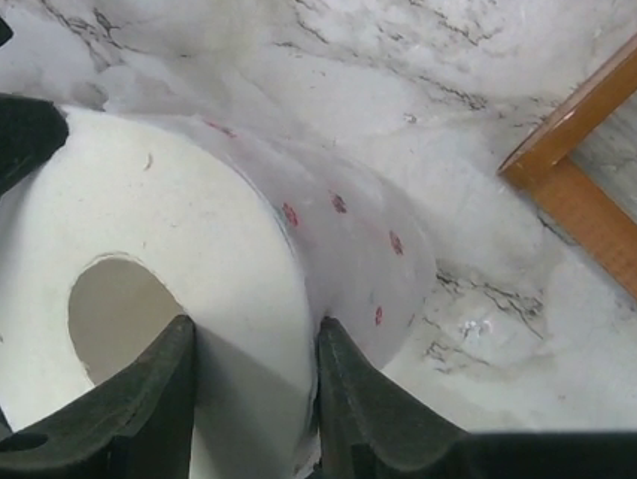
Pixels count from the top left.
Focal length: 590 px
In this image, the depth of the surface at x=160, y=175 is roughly 0.14 m.
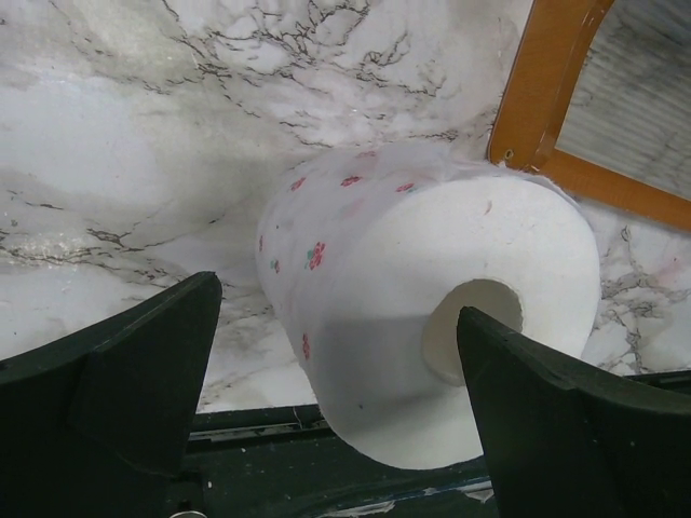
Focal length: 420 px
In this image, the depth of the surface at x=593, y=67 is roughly 0.26 m.
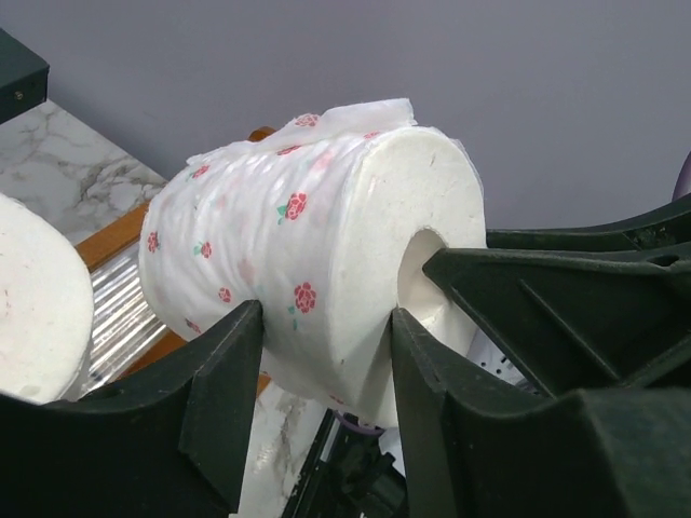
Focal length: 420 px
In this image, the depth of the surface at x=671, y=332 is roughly 0.14 m.
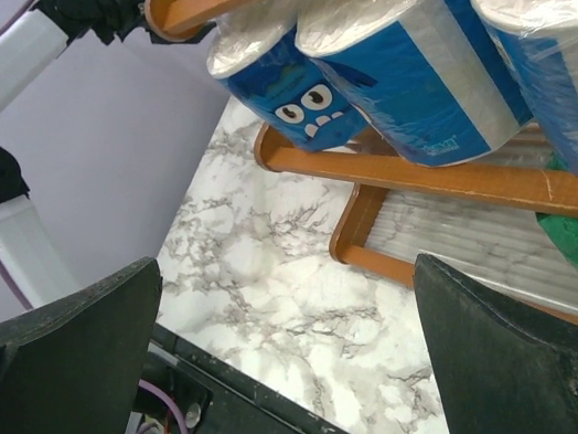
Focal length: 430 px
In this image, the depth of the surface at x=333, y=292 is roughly 0.49 m.
